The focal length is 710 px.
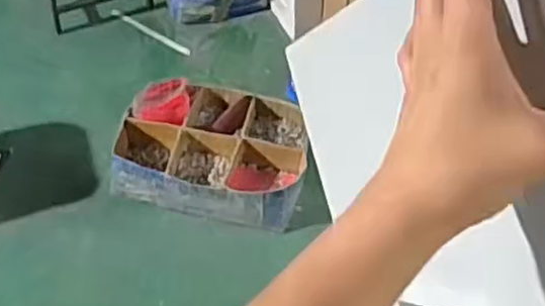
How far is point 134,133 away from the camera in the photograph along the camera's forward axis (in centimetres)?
139.9

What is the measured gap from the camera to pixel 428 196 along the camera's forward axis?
0.913 feet

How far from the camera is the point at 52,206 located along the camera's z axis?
142.1cm

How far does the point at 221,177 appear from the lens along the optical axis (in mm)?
1384

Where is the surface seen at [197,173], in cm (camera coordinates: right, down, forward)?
(-15.0, 3.9, 139.7)

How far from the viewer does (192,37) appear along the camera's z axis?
1727 millimetres

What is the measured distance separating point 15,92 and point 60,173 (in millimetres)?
305

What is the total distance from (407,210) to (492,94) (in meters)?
0.059

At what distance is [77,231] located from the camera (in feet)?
4.545

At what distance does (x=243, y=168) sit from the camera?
1403 millimetres

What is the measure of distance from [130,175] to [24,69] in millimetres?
529

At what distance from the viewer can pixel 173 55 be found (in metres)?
1.672

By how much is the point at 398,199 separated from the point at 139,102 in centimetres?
119.1

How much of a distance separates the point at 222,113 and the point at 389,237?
1.211 meters

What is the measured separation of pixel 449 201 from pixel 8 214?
1255 millimetres

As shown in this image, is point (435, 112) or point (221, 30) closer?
point (435, 112)

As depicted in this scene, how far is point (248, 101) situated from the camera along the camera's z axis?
1.445 m

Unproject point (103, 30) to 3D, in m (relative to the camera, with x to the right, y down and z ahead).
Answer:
(-0.420, -0.304, 1.716)

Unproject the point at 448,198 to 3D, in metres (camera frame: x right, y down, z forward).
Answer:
(0.067, 0.017, 0.278)
